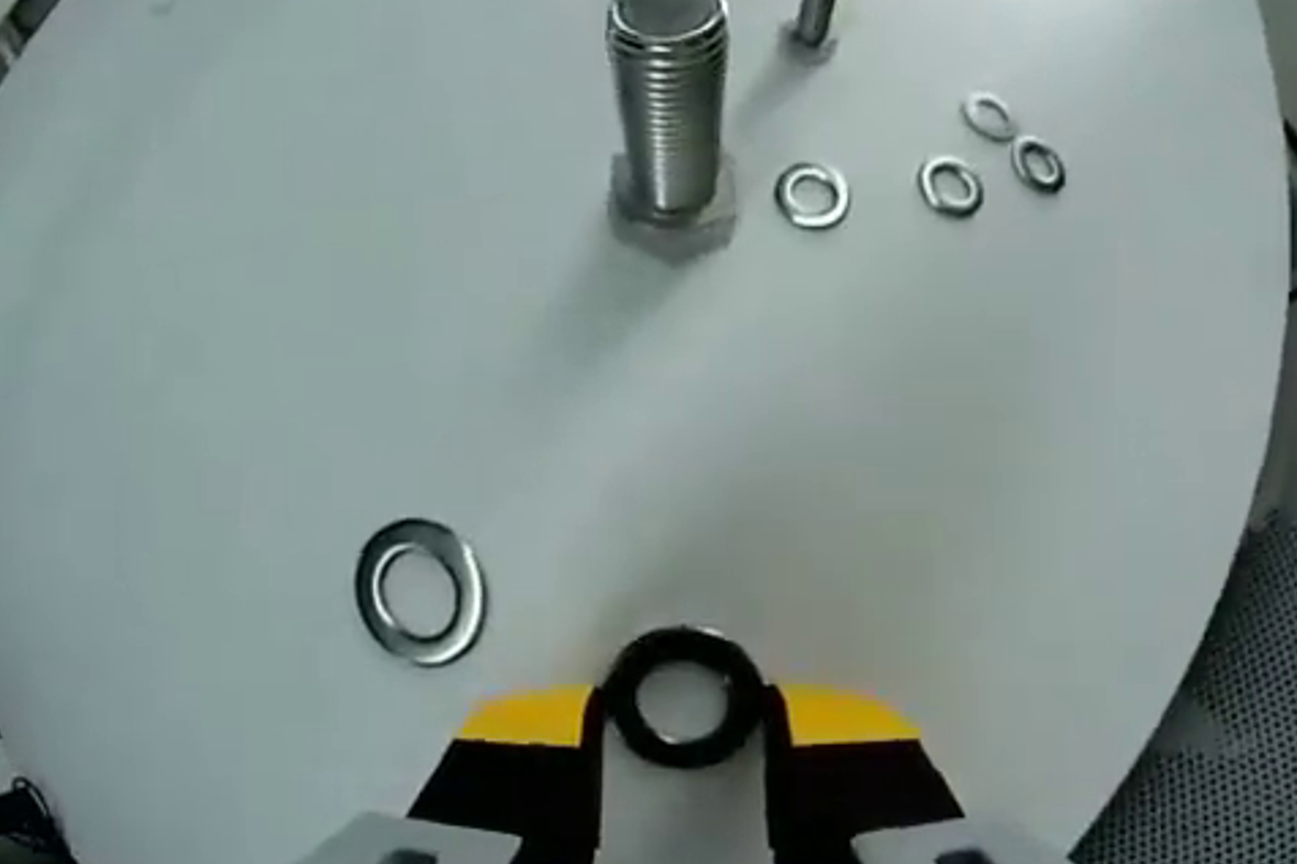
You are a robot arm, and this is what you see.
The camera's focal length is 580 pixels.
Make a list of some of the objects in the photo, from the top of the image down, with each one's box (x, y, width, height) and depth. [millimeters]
- small silver washer: [962, 93, 57, 51]; 140 mm
- small silver washer: [1011, 136, 57, 58]; 138 mm
- small silver washer: [918, 155, 66, 63]; 136 mm
- small silver washer: [774, 164, 76, 68]; 136 mm
- small silver washer: [354, 518, 134, 150]; 129 mm

